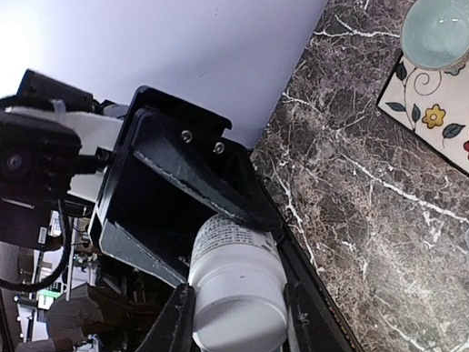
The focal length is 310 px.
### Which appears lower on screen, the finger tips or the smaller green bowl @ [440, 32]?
The finger tips.

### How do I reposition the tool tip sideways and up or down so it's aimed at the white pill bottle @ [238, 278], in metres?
0.000 m left, 0.016 m up.

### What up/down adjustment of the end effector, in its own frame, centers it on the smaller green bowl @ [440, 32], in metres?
0.068 m up.

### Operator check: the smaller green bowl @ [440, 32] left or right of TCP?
Right.

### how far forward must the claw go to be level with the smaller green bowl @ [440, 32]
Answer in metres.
0.304 m.

